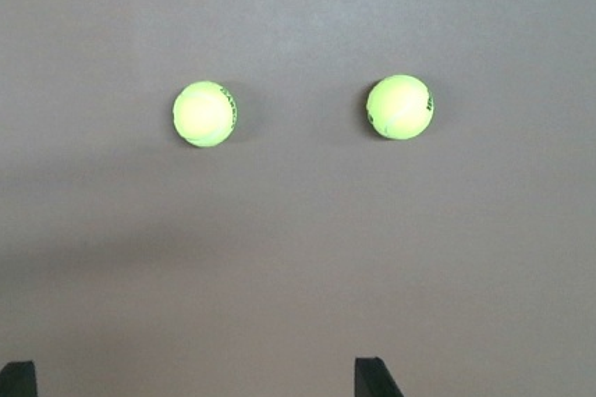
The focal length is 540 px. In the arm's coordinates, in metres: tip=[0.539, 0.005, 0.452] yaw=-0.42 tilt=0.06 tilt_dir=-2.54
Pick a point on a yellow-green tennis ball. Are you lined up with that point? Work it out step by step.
Yellow-green tennis ball: pixel (400, 100)
Going straight down, the gripper lands at: (231, 157)
Gap right in the image: about 0.173 m
Gap up in the image: about 0.064 m
Image right, in the arm's axes = (cos(yaw), sin(yaw)) = (cos(-0.42), sin(-0.42)) = (0.913, -0.408)
Image up, in the arm's axes = (-sin(yaw), cos(yaw)) = (0.408, 0.913)
Move = gap right * image right + gap up * image up = 0.173 * (0.913, -0.408) + 0.064 * (0.408, 0.913) = (0.184, -0.012) m
Goal = tip + move = (0.539, 0.005) + (0.184, -0.012) = (0.723, -0.007) m
Distance to move = sqrt(0.184^2 + (-0.012)^2) = 0.184 m
Lined up (within 0.02 m)? 0.184 >= 0.02, so no
